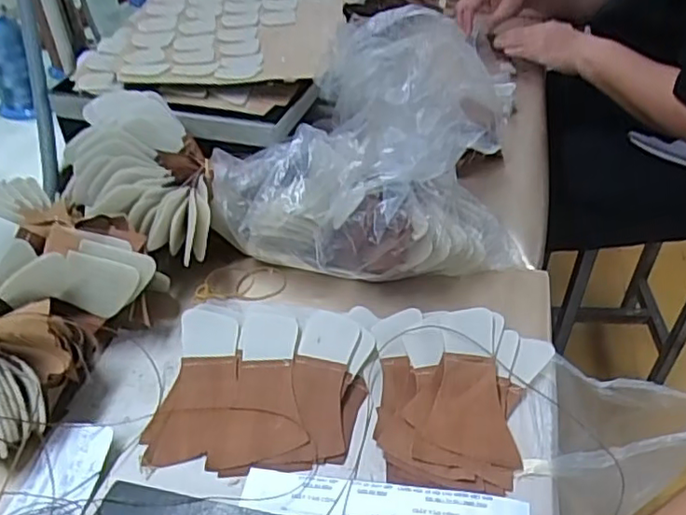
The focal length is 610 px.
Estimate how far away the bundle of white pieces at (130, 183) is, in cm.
58.1
